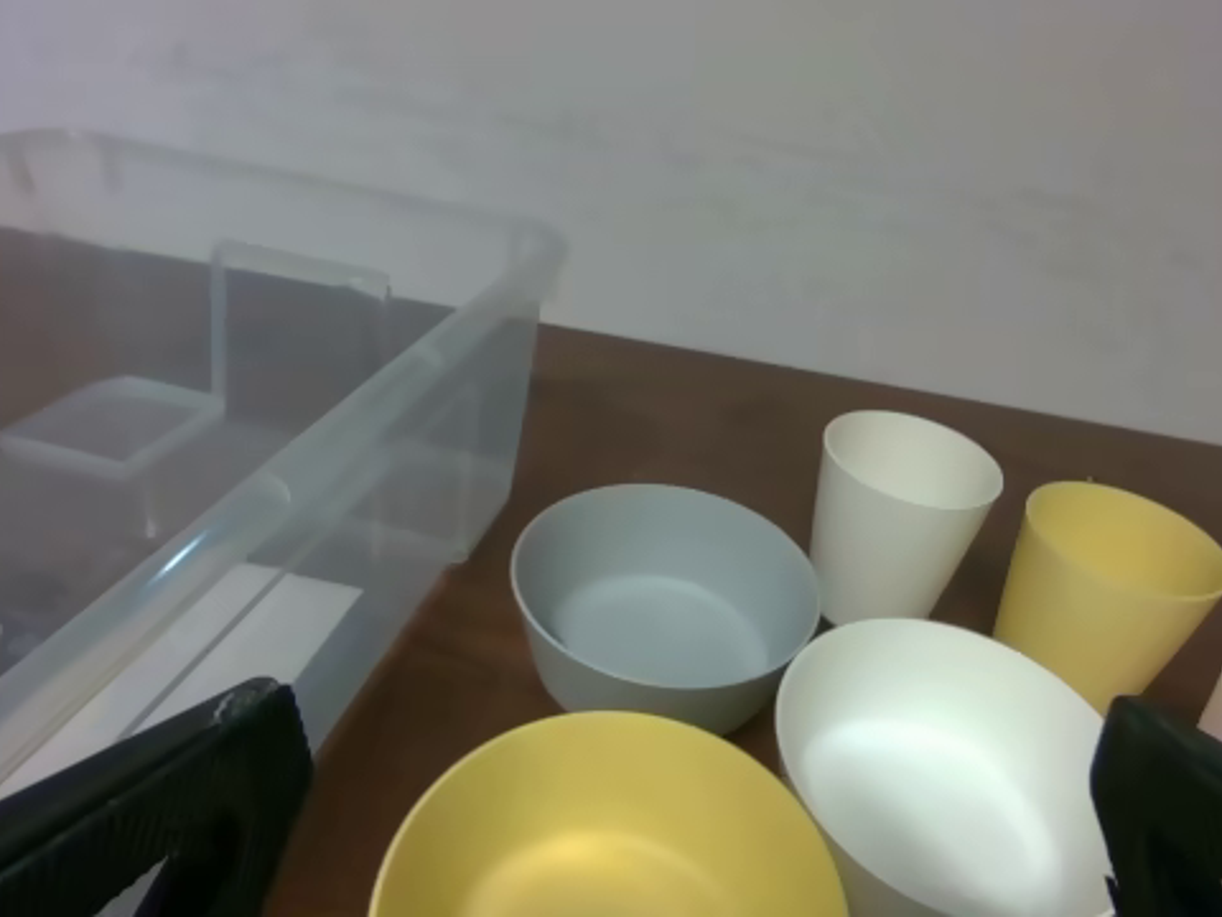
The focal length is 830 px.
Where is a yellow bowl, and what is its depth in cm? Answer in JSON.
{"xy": [607, 816], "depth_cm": 26.2}
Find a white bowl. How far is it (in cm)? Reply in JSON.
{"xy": [935, 729], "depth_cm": 31.9}
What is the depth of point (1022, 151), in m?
0.529
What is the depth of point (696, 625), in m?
0.364
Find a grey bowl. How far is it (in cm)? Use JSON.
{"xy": [663, 582], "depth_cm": 38.0}
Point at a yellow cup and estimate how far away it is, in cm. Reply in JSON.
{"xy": [1106, 599], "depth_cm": 29.5}
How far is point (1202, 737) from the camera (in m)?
0.079
